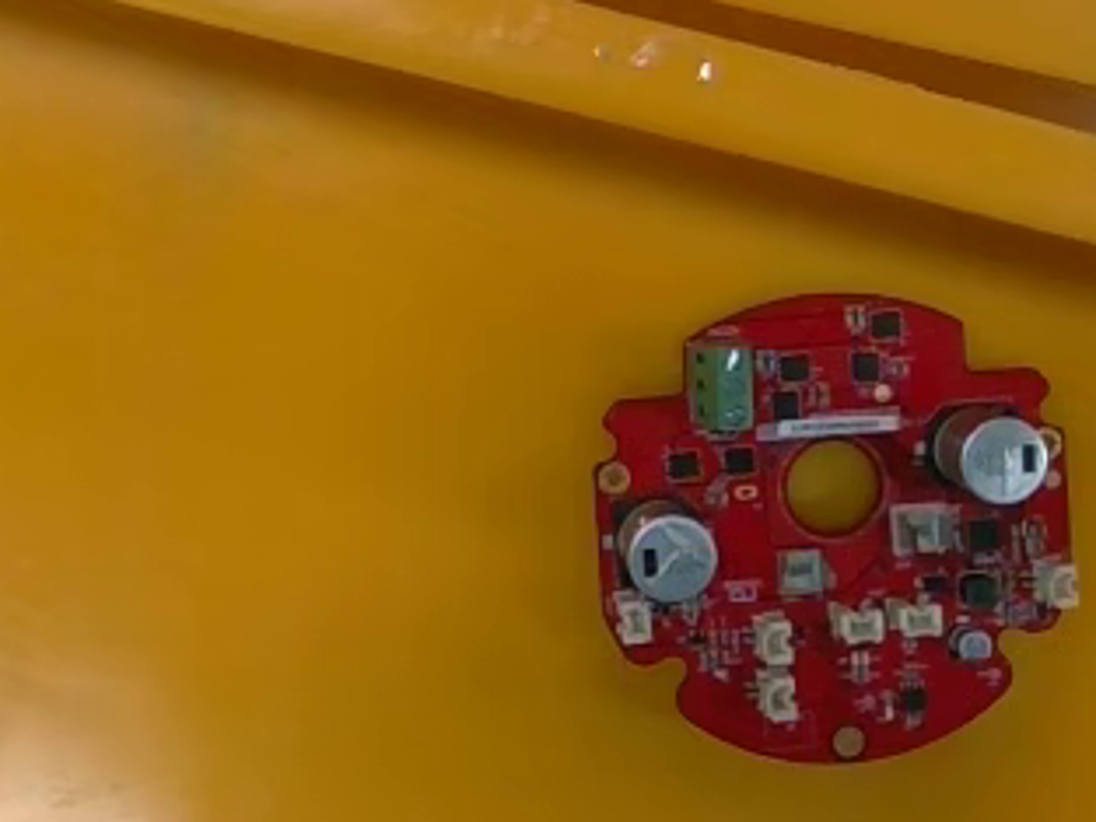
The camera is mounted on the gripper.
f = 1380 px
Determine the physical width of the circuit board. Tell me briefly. 90 mm or so.
